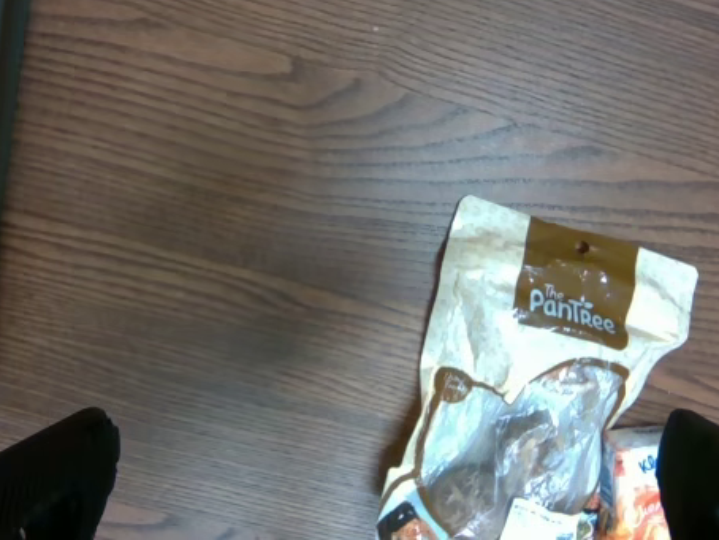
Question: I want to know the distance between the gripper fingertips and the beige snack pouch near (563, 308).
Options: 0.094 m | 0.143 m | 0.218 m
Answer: 0.218 m

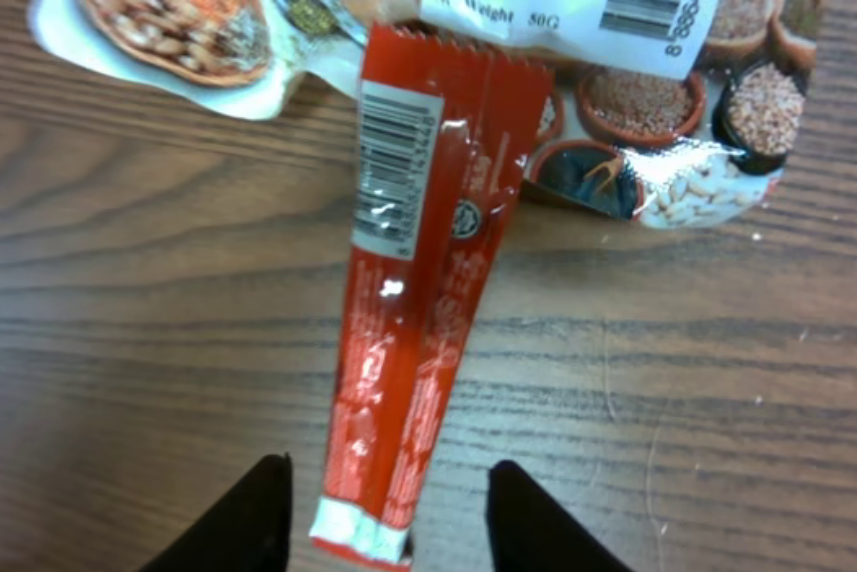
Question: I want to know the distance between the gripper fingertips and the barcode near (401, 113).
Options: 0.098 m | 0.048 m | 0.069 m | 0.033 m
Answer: 0.069 m

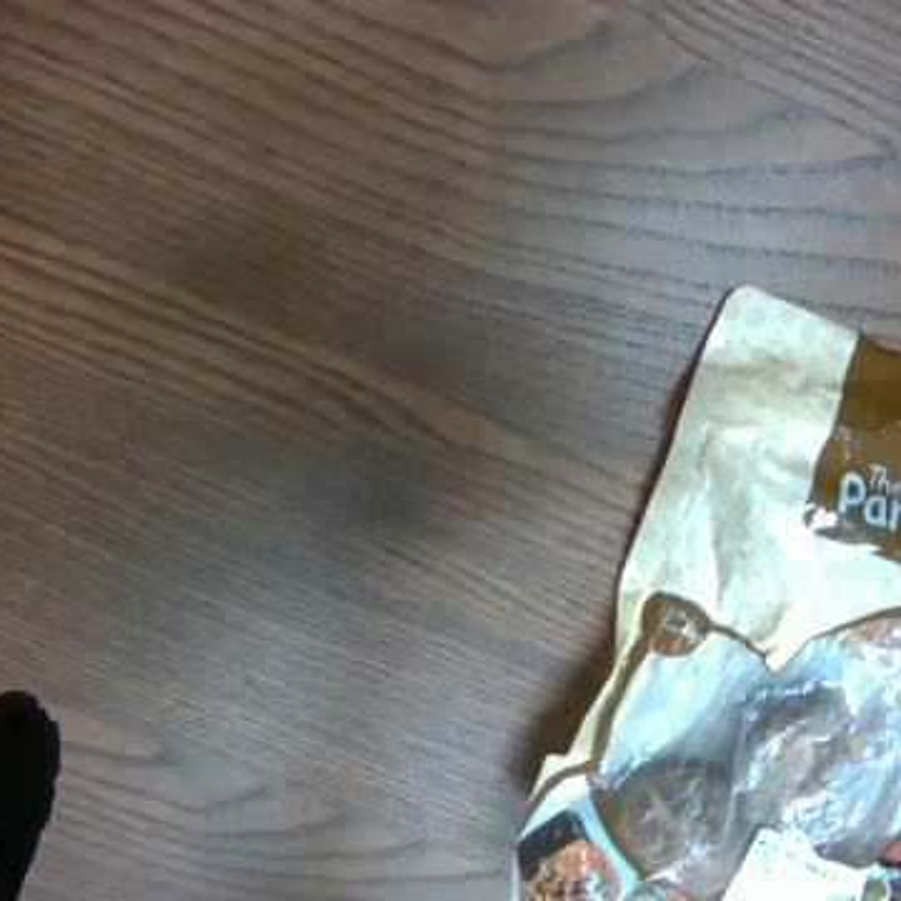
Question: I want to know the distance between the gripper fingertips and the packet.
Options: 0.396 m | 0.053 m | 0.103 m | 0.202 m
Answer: 0.202 m

